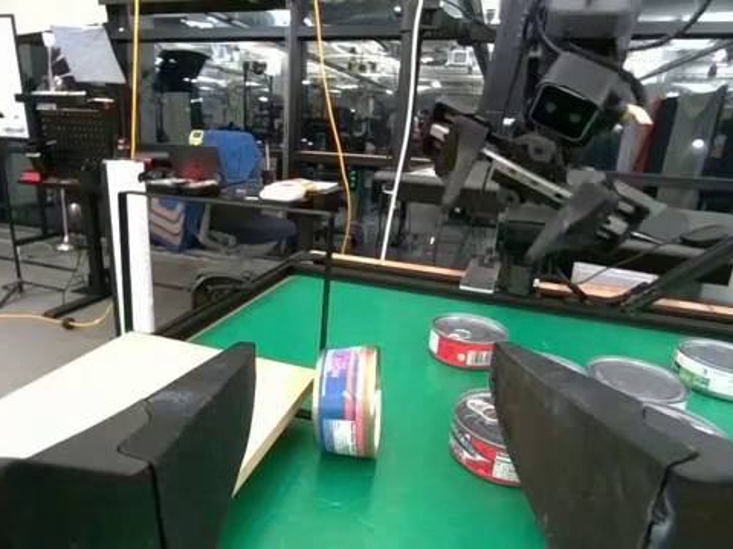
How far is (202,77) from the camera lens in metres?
3.462

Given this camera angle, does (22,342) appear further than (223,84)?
No

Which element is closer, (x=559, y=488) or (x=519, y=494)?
(x=559, y=488)

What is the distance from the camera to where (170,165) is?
2.447m

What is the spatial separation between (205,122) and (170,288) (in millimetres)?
1362

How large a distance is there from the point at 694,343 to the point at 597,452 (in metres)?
0.592

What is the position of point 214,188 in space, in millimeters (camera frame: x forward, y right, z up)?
(2157, -679, 383)

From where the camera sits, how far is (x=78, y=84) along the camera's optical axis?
3154 mm

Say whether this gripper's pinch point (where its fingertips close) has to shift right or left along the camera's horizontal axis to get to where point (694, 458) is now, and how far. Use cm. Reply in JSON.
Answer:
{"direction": "right", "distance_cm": 3.8}

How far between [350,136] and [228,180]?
131.0 centimetres

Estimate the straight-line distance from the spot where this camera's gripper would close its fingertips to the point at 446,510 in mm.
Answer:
268

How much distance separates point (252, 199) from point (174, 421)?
205.1 centimetres

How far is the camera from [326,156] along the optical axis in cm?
327.1

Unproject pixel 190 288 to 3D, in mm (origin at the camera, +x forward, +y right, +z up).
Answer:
(2861, -1050, -87)

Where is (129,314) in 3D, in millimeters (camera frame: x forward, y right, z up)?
(1880, -938, -160)

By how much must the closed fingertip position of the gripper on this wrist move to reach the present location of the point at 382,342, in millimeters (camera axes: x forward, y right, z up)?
(474, 15, -60)

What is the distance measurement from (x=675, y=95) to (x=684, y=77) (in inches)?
3.97

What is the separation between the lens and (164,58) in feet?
11.377

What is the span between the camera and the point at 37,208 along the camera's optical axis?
3.386m

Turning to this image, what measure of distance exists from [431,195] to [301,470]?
78.2 cm

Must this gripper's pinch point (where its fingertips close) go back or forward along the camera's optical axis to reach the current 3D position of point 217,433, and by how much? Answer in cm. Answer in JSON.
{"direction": "back", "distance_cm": 3.4}

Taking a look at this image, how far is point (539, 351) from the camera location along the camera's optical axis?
595 mm

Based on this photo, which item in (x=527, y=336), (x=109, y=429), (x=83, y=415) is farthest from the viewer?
(x=527, y=336)

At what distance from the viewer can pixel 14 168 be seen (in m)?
3.325

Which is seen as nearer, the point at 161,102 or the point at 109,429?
the point at 109,429

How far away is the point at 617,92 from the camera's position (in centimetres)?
35.8

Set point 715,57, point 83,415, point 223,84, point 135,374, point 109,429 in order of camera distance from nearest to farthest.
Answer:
point 109,429 → point 83,415 → point 135,374 → point 715,57 → point 223,84
